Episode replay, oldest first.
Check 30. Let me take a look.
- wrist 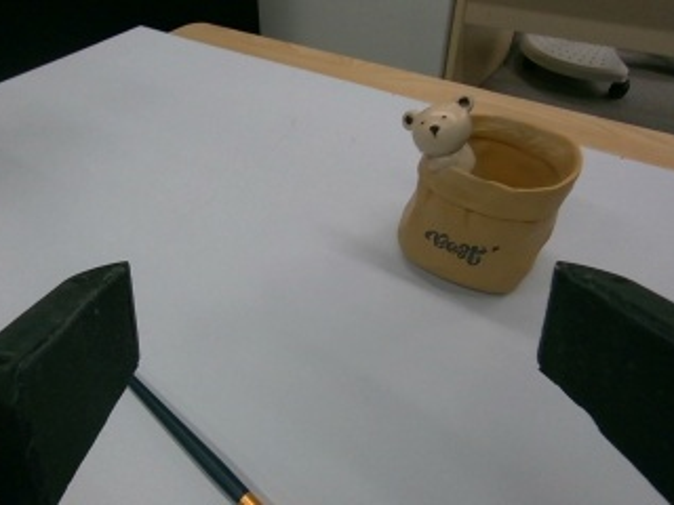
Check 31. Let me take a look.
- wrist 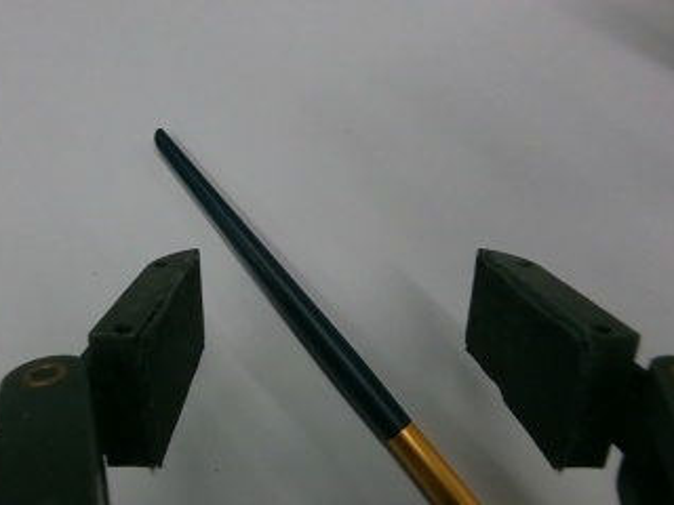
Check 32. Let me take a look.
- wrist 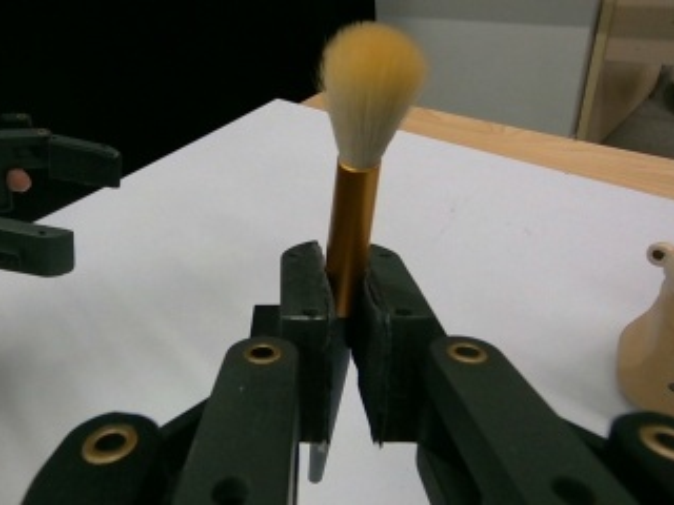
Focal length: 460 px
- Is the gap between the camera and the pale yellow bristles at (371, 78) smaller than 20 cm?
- Yes
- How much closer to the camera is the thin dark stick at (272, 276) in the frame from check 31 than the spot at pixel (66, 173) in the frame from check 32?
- 13.0 cm
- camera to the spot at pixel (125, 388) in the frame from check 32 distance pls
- 28.9 cm
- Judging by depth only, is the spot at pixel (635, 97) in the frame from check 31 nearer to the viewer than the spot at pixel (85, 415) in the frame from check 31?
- No
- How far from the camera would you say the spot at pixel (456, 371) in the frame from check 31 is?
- 11.6 cm
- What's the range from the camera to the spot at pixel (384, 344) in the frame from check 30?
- 24.6 cm
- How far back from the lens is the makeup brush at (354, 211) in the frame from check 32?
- 8.7 cm
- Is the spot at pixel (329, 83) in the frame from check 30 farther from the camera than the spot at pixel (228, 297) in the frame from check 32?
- Yes
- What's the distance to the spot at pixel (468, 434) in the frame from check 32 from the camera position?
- 5.9 cm
